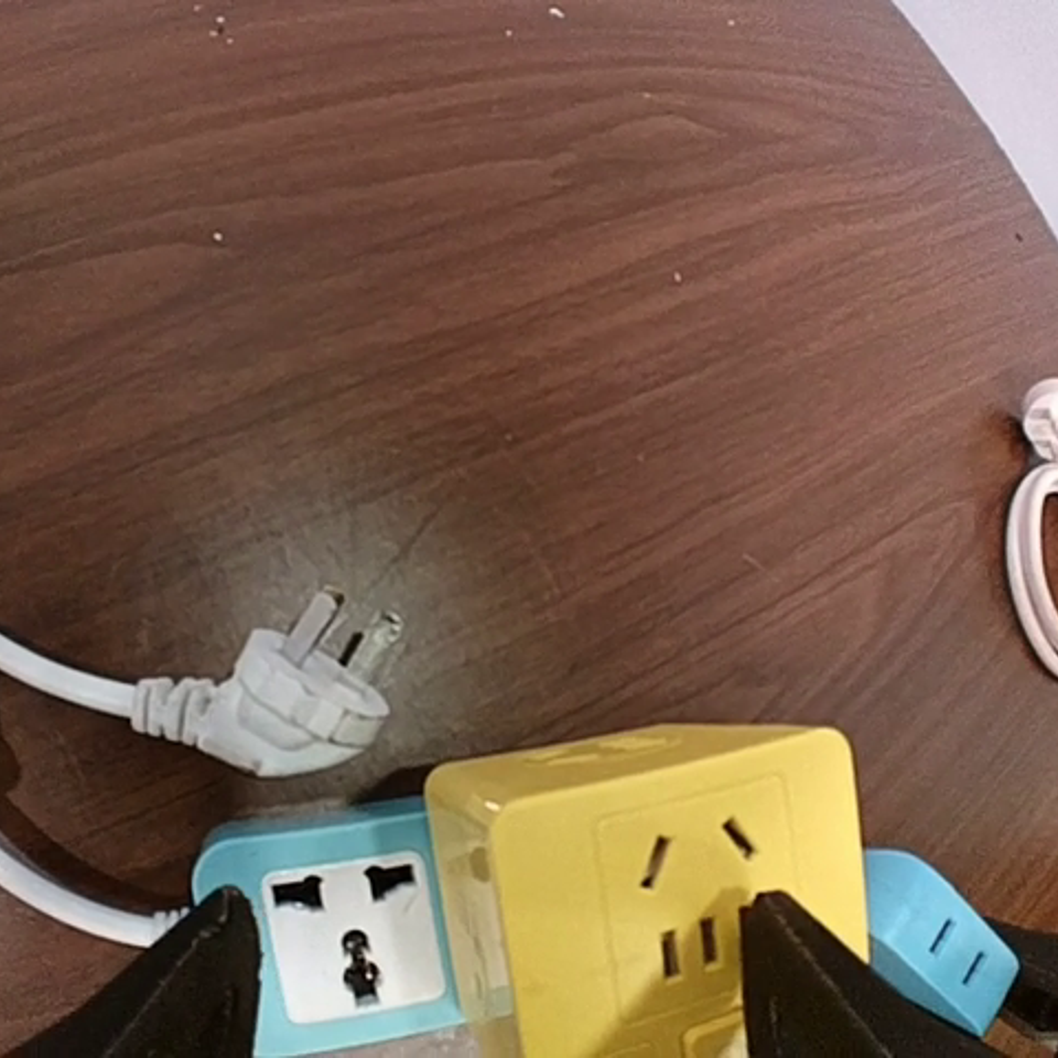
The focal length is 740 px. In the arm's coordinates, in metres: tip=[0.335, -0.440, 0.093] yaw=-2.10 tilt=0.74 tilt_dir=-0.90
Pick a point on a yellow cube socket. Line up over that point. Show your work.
Yellow cube socket: at (598, 860)
Where the gripper would land: (501, 935)
Offset right in the image ≈ 0.010 m
Offset up in the image ≈ 0.012 m
Image right, in the arm's axes = (cos(yaw), sin(yaw)) = (cos(-2.10), sin(-2.10)) = (-0.505, -0.863)
Image up, in the arm's axes = (-sin(yaw), cos(yaw)) = (0.863, -0.505)
Move = offset right × image right + offset up × image up = 0.010 × (-0.505, -0.863) + 0.012 × (0.863, -0.505) = (0.005, -0.015) m
New position = tip + move = (0.335, -0.440) + (0.005, -0.015) = (0.340, -0.455) m
Length of the move = √(0.005² + (-0.015)²) = 0.016 m
Lined up before the move (within 0.02 m)? 0.016 < 0.02, so yes
